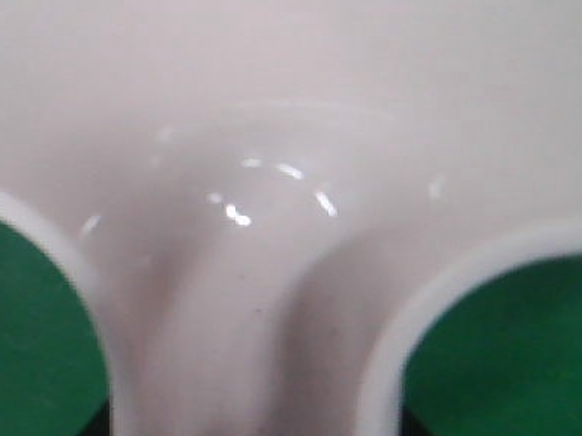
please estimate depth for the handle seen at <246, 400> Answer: 108 mm.
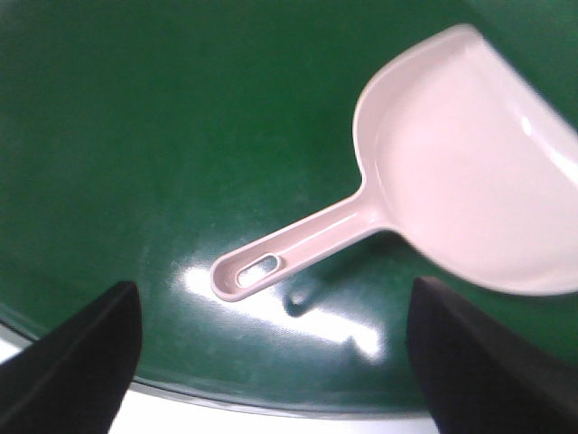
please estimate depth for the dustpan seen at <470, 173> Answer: 361 mm.
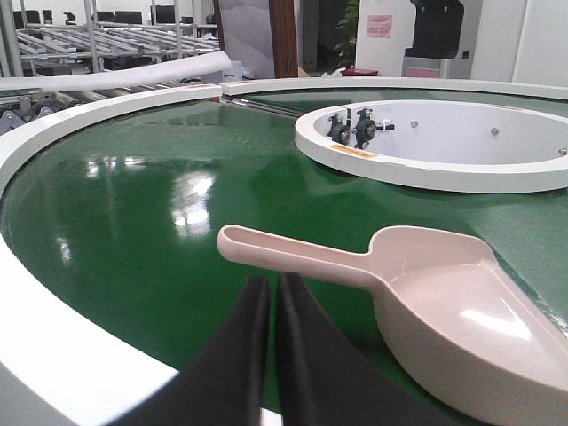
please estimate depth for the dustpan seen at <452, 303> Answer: 403 mm.
